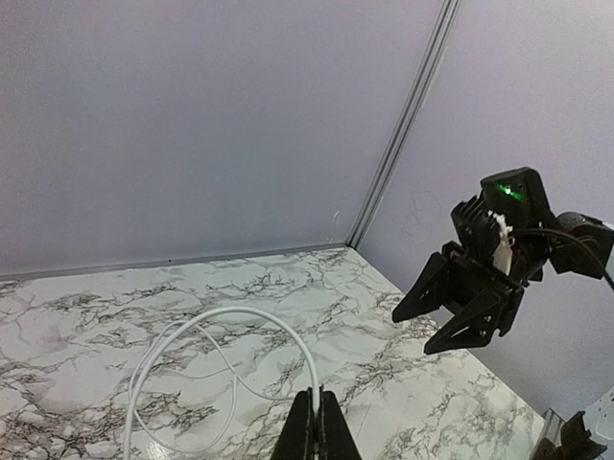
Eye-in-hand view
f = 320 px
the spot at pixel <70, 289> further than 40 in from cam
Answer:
no
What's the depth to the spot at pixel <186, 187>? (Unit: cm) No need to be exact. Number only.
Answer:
56
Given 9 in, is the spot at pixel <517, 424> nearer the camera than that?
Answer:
no
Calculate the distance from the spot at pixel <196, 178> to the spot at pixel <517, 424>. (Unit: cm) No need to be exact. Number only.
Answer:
79
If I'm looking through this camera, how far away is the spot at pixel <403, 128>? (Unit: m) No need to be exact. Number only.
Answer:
0.82
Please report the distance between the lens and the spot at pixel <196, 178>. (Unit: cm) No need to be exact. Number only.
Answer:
57
